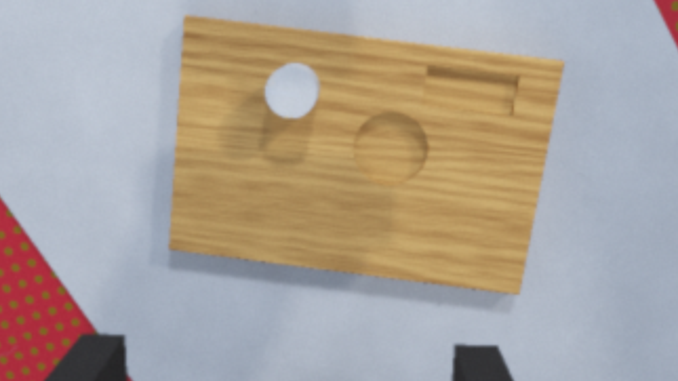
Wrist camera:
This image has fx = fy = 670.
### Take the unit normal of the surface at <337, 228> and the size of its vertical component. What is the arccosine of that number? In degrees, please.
0

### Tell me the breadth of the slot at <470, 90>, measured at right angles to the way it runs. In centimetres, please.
2.0

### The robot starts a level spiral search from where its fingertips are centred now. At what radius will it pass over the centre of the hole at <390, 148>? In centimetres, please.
3.0

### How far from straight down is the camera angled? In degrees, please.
15

